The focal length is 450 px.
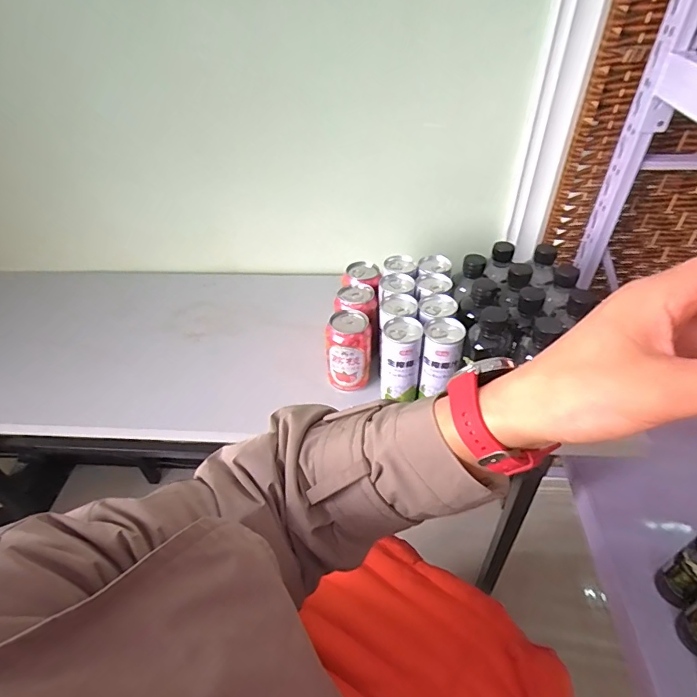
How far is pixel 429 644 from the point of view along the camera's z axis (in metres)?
0.569

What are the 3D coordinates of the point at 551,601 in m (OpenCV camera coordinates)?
(0.498, 0.622, 1.094)

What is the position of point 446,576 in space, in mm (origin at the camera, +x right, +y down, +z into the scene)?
(147, 344, 673)

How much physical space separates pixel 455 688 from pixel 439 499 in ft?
1.411

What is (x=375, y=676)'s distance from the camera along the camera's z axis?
0.545 m

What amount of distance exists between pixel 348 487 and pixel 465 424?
0.304 feet

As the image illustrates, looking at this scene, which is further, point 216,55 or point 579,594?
point 579,594

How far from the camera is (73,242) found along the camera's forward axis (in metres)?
0.950

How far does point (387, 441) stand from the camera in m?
0.271

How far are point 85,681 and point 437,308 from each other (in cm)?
53.8

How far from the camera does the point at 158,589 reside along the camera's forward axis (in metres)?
0.194

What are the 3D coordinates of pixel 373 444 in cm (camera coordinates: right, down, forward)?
(1.5, 6.0, 27.9)

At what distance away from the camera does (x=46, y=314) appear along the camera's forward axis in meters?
0.832

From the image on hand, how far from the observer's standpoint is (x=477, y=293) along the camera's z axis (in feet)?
1.933

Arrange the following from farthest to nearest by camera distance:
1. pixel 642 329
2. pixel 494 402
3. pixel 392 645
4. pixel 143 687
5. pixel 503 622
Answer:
pixel 503 622
pixel 392 645
pixel 494 402
pixel 642 329
pixel 143 687

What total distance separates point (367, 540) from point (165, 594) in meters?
0.158

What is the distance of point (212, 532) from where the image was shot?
8.96 inches

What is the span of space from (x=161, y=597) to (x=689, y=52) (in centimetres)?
82.1

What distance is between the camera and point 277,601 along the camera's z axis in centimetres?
22.3

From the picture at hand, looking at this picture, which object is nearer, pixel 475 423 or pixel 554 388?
pixel 554 388

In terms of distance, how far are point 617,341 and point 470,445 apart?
3.37 inches

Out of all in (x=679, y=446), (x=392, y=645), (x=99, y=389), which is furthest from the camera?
(x=99, y=389)

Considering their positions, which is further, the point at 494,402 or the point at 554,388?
the point at 494,402
